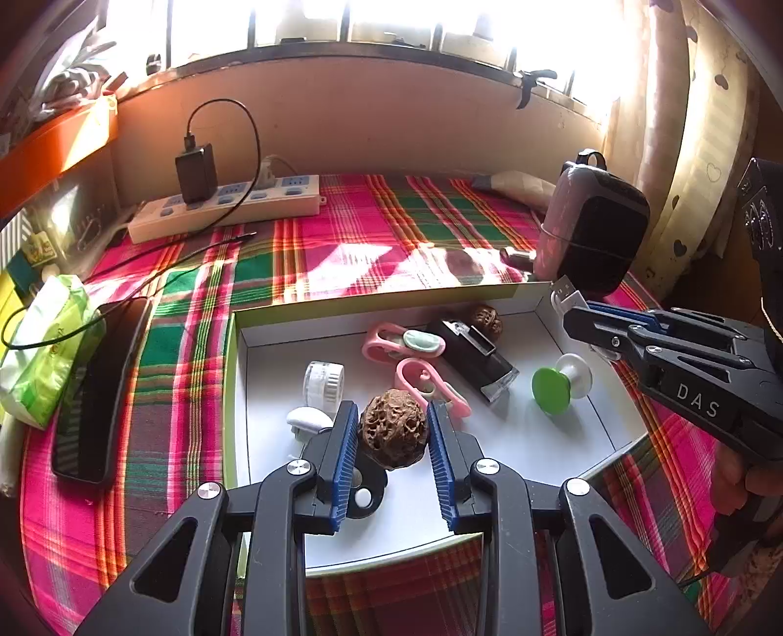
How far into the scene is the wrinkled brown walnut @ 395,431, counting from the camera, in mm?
99 millimeters
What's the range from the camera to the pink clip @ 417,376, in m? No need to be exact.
0.18 meters
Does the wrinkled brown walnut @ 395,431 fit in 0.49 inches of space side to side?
nope
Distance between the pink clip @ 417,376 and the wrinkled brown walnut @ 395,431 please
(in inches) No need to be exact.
3 inches
